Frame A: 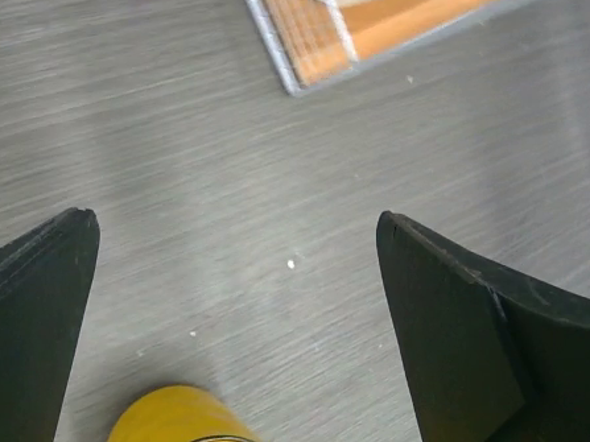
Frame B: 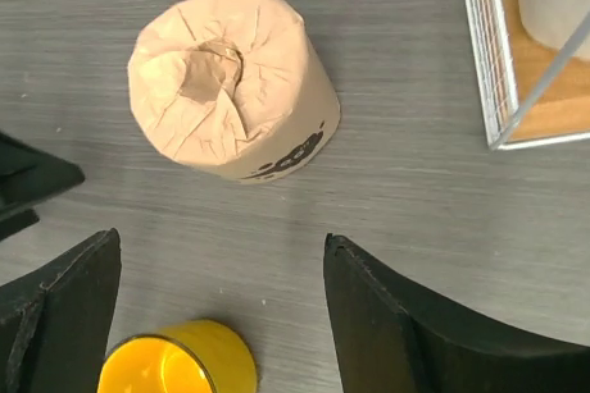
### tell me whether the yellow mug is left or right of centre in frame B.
Left

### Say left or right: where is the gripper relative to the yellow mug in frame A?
Right

